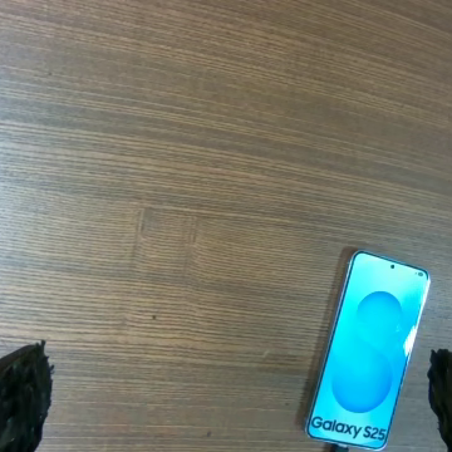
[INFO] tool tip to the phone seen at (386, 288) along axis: 7.6 inches
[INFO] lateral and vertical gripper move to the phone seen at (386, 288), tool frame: 4.2 inches right / 4.3 inches down
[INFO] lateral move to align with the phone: 4.2 inches right
